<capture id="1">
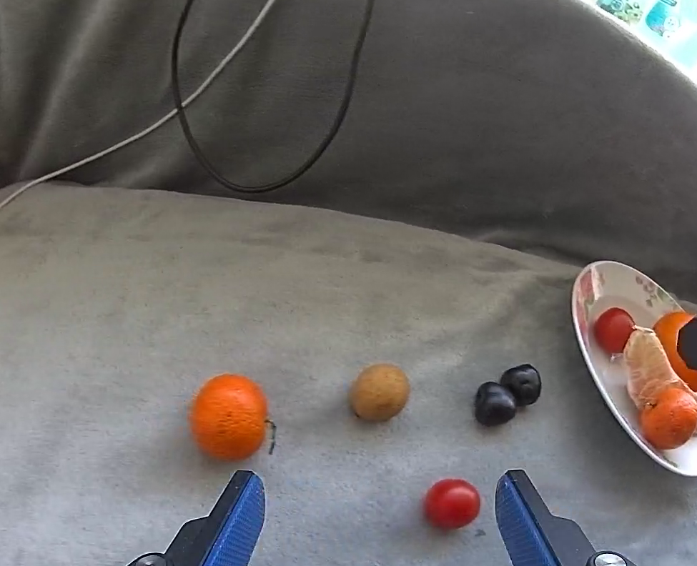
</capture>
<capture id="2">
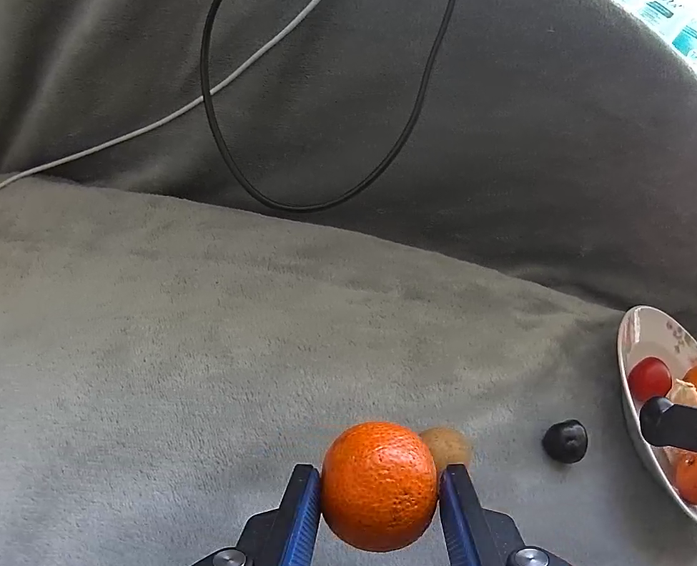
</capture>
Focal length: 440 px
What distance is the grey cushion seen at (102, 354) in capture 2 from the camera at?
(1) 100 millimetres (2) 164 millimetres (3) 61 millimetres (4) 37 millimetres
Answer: (2) 164 millimetres
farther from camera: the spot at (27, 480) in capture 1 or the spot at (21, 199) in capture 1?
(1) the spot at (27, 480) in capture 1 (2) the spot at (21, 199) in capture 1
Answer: (2) the spot at (21, 199) in capture 1
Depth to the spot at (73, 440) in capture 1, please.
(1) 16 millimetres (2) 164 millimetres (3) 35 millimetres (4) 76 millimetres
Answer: (2) 164 millimetres
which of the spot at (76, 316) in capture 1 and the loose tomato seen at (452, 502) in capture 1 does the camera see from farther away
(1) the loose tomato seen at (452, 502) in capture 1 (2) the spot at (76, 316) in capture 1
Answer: (2) the spot at (76, 316) in capture 1
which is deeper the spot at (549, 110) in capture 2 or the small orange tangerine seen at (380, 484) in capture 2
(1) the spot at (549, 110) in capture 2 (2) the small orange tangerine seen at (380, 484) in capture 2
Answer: (1) the spot at (549, 110) in capture 2
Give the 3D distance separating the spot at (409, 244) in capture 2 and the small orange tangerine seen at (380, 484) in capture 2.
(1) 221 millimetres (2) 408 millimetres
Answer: (1) 221 millimetres
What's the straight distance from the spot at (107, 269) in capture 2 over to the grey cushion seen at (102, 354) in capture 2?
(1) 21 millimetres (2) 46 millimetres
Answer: (2) 46 millimetres
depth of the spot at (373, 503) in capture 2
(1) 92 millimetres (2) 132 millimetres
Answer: (1) 92 millimetres
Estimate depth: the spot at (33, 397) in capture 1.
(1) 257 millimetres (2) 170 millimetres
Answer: (2) 170 millimetres
